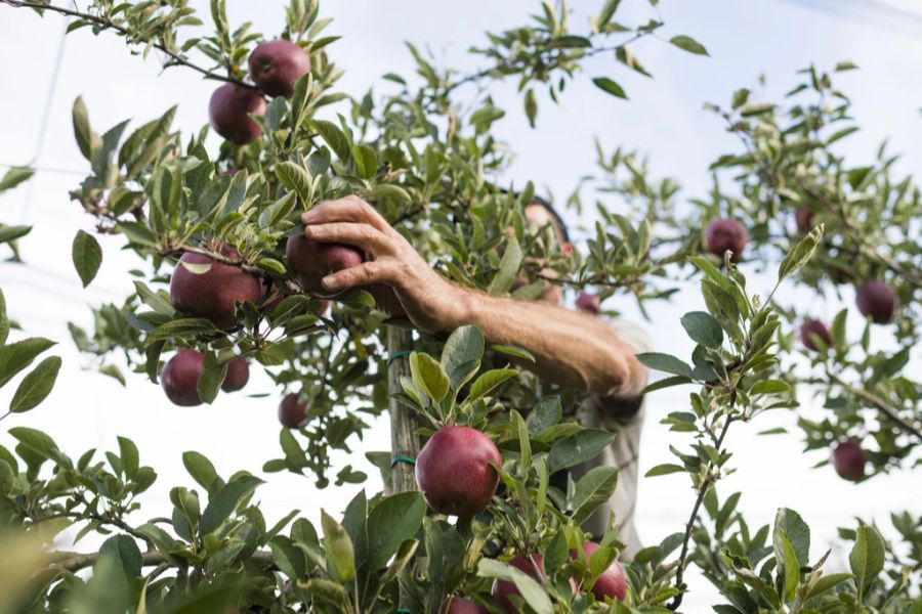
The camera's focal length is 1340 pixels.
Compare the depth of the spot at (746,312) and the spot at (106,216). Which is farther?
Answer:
The spot at (746,312), it's more distant.
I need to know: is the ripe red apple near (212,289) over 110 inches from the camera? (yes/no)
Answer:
No.
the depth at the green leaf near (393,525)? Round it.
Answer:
The camera is 41 inches from the green leaf near (393,525).
